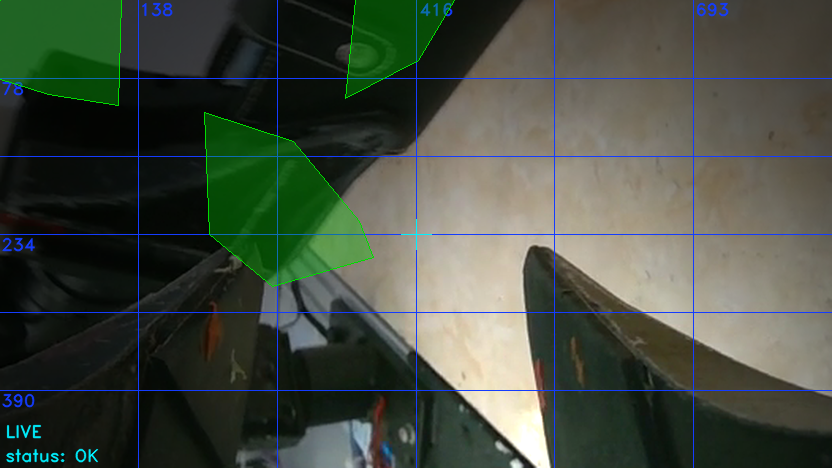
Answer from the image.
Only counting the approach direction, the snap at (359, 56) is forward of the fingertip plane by 7.5 cm.
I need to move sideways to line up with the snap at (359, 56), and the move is 0.9 cm to the left.
